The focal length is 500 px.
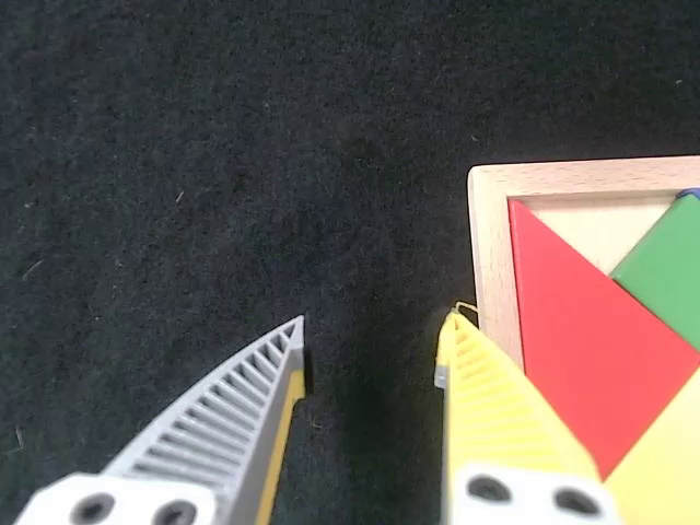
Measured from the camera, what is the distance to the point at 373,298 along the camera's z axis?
0.147 metres

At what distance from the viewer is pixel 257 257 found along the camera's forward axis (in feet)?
0.494

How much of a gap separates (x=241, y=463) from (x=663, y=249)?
13.1 cm

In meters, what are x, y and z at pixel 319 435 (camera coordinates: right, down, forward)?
(-0.005, 0.051, 0.140)

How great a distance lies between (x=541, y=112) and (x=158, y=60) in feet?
0.410

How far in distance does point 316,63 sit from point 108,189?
7.7 centimetres

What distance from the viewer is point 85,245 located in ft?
0.502

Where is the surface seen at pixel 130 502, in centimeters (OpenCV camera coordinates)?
(-2.9, 3.4, 6.9)

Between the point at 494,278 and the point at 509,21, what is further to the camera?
the point at 509,21

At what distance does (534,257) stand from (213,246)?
95mm

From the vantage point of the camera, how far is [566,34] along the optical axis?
0.534 feet

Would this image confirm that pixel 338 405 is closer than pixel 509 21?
Yes

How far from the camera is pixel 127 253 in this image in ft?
0.499

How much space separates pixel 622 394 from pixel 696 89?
0.331 ft

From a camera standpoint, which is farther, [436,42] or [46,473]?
[436,42]

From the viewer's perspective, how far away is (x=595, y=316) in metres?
0.140

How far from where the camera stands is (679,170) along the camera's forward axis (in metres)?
0.150

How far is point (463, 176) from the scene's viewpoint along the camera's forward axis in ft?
0.504

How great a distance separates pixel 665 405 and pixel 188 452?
12.5cm

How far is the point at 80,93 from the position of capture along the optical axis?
0.535ft

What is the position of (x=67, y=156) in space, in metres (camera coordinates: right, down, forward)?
(-0.086, -0.031, 0.159)
